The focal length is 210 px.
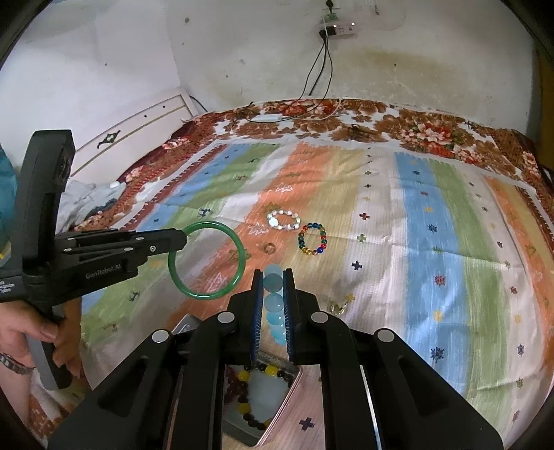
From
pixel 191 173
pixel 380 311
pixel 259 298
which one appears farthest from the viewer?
pixel 191 173

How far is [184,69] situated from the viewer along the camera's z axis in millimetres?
968

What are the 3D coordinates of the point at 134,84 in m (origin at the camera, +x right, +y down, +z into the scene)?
(-0.765, -0.765, 0.763)

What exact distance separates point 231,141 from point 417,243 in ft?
2.485

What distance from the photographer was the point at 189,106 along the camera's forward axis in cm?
110.5

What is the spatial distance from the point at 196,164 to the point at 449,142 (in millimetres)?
954

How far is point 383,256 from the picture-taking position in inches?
11.85

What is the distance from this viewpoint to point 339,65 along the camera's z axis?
732 mm

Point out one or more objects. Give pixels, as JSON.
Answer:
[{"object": "metal tin", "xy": [242, 429]}, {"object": "pale blue bead bracelet", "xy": [273, 301]}, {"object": "bangle", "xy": [240, 248]}]

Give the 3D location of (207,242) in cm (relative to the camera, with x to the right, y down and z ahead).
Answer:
(-12.8, 3.0, 38.6)

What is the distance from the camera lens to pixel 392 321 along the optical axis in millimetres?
224

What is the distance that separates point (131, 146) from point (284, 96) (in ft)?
2.683

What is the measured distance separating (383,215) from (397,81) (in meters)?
0.775

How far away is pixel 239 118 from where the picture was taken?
3.175 ft

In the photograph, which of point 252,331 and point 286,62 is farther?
point 286,62

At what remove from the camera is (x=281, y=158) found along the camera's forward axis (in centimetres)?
60.2

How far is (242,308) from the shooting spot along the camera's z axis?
0.084m

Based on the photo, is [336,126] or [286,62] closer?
[336,126]
